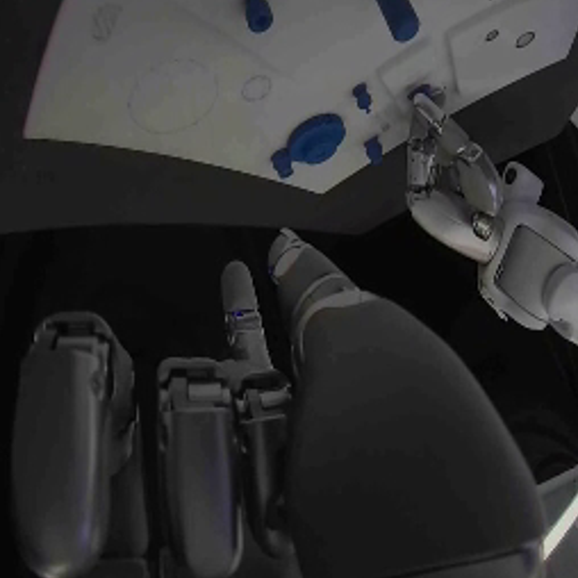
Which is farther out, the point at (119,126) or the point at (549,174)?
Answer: the point at (549,174)
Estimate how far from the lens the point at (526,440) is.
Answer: around 95.1 cm
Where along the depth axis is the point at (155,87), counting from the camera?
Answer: around 17.9 cm
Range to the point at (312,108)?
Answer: around 26.9 cm
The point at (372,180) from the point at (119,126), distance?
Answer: around 42.5 cm
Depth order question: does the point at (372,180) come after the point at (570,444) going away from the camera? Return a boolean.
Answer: false
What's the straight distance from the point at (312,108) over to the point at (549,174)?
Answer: around 137.8 cm
